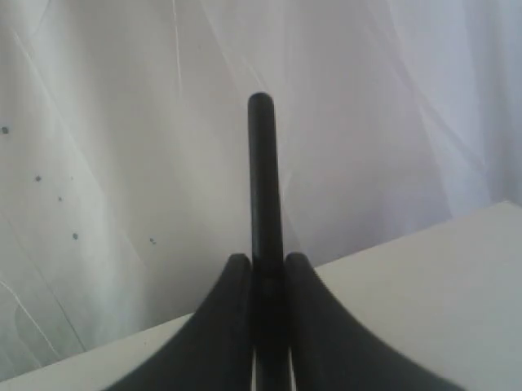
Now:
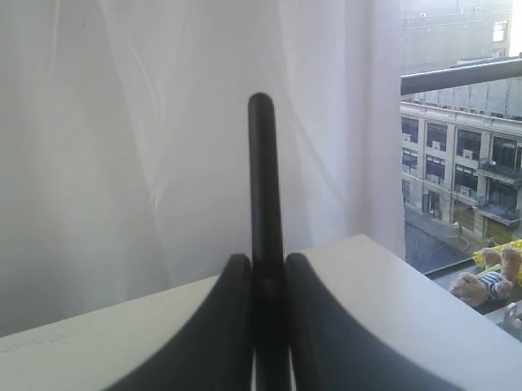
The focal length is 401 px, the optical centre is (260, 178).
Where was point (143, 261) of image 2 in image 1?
hidden
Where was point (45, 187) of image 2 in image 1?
[193, 195]
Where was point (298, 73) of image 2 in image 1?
[413, 42]
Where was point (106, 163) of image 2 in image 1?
[238, 166]
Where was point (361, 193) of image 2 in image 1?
[503, 156]
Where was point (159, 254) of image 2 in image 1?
[296, 242]
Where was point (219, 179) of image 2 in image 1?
[343, 165]
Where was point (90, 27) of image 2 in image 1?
[208, 48]
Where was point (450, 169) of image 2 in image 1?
out of view
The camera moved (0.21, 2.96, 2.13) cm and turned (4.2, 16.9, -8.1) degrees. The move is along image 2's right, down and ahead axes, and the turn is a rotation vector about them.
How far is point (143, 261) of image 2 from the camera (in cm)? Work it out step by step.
Match in image 1: hidden, so can't triangulate
Depth ~ 61.2 cm
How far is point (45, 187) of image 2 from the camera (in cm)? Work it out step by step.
Match in image 1: (193, 195)
Lens distortion: small
Without the rotation = (193, 195) rotated by (-4.2, -16.9, 8.1) degrees = (56, 208)
Disparity in y = 208 - 187 = 21 px
Pixels from centre = 208 - 178 = 30 px
Depth = (focal length * move down - pixels from centre * move ahead) / disparity = (401 * 2.96 - 30 * 2.13) / 21 = (1186.96 - 63.9) / 21 = 1123.06 / 21 = 53.5 cm
